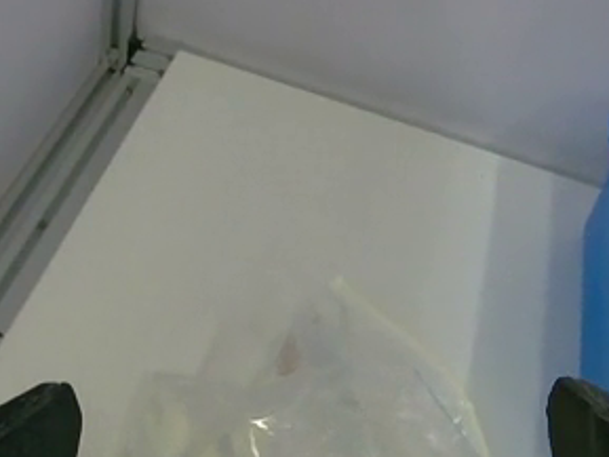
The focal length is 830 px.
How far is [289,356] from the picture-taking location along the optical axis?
0.60 meters

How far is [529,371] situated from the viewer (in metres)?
0.65

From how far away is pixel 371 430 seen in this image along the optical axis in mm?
576

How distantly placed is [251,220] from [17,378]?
23.7 cm

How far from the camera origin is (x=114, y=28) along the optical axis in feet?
2.77

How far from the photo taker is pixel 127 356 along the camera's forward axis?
1.892 ft

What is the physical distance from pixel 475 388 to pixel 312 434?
0.14 m

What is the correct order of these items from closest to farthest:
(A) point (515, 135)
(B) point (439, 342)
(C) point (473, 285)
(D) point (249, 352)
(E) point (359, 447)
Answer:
(E) point (359, 447), (D) point (249, 352), (B) point (439, 342), (C) point (473, 285), (A) point (515, 135)

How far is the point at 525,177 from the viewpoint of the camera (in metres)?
0.82

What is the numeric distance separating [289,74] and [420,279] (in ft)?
0.93

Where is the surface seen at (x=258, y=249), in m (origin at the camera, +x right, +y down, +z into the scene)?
(-0.038, 0.018, 0.675)

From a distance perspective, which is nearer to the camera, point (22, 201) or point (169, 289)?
point (169, 289)

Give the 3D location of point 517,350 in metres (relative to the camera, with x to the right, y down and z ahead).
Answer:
(0.172, 0.099, 0.660)

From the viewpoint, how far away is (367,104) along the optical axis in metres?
0.86

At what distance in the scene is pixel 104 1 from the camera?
2.632ft

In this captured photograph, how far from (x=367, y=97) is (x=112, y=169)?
285 millimetres

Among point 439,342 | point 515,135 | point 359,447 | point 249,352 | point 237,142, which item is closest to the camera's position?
point 359,447

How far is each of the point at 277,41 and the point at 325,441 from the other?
0.43m

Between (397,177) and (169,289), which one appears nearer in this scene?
(169,289)

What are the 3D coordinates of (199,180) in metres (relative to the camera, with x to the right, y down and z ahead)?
(-0.091, -0.041, 0.718)

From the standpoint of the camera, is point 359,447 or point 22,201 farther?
point 22,201

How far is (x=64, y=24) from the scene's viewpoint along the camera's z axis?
28.22 inches

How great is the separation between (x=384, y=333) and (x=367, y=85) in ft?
1.00
